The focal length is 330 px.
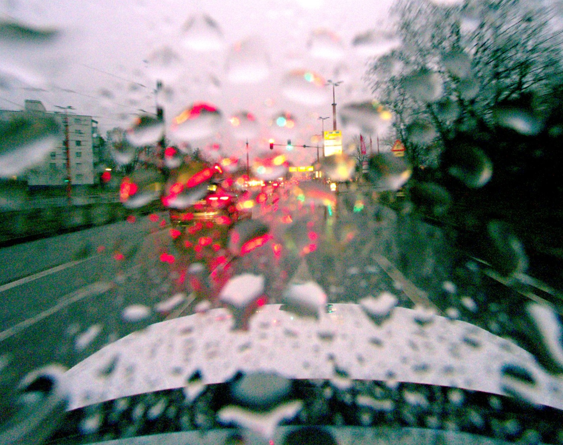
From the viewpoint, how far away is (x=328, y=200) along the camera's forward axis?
36.0 metres

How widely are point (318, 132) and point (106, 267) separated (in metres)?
33.3

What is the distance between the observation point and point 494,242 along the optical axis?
24.8 feet

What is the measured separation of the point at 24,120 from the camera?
78.6m

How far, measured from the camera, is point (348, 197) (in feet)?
117

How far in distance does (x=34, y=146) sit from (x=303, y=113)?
7098 centimetres

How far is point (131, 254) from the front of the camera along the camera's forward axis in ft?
23.7

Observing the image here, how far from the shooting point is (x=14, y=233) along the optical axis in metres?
9.51

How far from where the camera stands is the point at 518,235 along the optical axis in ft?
24.6

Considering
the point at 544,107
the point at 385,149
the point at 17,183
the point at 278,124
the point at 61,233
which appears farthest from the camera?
the point at 17,183

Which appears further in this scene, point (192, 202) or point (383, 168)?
point (383, 168)

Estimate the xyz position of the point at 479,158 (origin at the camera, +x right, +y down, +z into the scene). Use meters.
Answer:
(15.51, -4.90, 24.30)

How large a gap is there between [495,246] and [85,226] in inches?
487

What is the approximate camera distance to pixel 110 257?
7.17m

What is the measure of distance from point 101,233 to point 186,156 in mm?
3972

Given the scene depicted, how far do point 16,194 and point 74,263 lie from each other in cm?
7982

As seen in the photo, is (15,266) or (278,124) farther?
(278,124)

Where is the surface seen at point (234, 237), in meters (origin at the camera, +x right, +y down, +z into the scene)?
(-1.19, 0.36, 8.97)

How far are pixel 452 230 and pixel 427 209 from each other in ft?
14.4

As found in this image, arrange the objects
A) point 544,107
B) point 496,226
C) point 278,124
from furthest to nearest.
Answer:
point 278,124 → point 544,107 → point 496,226

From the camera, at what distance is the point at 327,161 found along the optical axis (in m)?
38.3

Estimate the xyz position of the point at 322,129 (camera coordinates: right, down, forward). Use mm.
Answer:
(4937, -10627, 36773)
